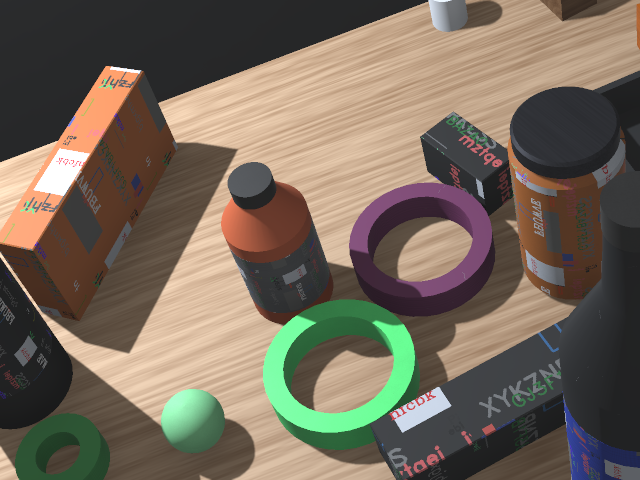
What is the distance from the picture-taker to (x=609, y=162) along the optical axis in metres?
0.732

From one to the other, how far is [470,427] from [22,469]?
1.006ft

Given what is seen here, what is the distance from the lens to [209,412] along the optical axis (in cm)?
79.4

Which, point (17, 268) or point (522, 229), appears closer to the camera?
point (522, 229)

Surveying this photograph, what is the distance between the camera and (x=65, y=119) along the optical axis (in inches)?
54.00

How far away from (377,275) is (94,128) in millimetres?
241

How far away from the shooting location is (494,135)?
935 millimetres

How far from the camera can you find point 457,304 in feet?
2.767

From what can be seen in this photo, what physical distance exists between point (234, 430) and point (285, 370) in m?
0.054

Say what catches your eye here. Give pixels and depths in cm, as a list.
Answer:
- jar (563,185): 73.1 cm

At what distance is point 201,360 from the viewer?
86.4 cm

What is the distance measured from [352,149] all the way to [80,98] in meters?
0.504

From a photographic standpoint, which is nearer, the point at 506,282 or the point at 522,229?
the point at 522,229

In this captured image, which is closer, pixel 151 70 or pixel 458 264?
pixel 458 264

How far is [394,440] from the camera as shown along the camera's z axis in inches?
29.46

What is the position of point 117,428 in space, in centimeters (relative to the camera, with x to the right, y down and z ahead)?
(-14.2, 13.2, 84.4)

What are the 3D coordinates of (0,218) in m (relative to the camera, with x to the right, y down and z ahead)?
(-0.263, -0.018, 0.993)

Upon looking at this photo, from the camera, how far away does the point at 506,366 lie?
0.763m
